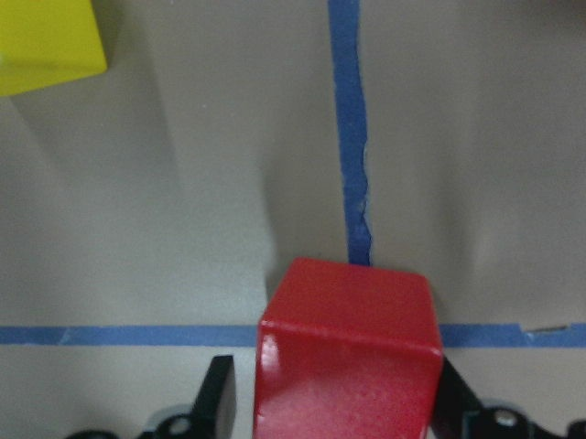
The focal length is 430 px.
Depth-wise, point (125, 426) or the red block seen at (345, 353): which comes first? red block seen at (345, 353)
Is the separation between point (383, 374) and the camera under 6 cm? No
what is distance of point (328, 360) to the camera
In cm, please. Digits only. 12
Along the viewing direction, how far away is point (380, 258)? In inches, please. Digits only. 6
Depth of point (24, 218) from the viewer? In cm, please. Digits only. 18
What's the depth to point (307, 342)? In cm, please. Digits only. 12
